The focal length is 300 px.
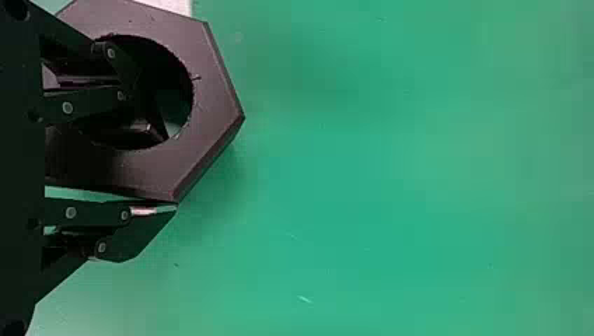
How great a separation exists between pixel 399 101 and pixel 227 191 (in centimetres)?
16.8

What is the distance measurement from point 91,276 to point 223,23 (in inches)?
6.94

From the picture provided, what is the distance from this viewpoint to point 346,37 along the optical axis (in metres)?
0.25

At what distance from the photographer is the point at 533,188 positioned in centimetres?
31.9

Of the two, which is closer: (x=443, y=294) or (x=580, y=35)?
(x=443, y=294)

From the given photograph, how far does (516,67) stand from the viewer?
340 mm

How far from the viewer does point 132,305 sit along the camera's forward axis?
0.543ft

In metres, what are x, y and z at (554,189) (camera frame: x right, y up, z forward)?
(0.285, -0.021, 0.334)

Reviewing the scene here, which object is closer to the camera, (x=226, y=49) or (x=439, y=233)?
(x=226, y=49)

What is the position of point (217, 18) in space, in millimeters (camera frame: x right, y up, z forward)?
(-55, 105, 207)

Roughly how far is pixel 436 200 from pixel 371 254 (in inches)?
3.21

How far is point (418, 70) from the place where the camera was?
0.910 ft

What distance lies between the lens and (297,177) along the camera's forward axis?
0.701 ft

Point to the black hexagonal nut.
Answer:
[213, 105]

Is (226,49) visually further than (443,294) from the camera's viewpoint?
No

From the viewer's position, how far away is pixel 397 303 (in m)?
0.23

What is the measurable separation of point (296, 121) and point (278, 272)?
0.11m

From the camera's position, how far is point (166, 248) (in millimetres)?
175
